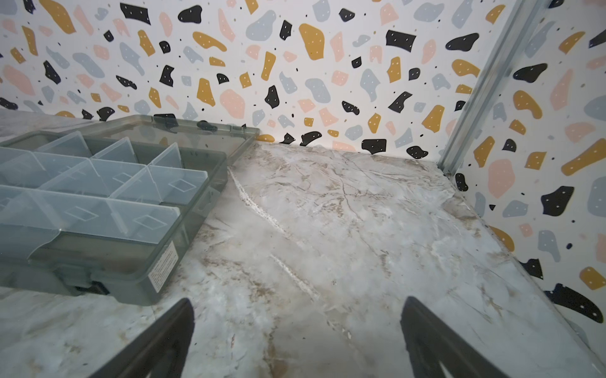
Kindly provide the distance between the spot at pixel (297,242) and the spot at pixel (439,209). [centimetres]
~23.4 centimeters

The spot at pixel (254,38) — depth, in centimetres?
~40.6 centimeters

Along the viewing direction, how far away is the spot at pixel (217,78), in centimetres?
~45.2 centimeters

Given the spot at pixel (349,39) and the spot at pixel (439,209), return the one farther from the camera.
The spot at pixel (349,39)

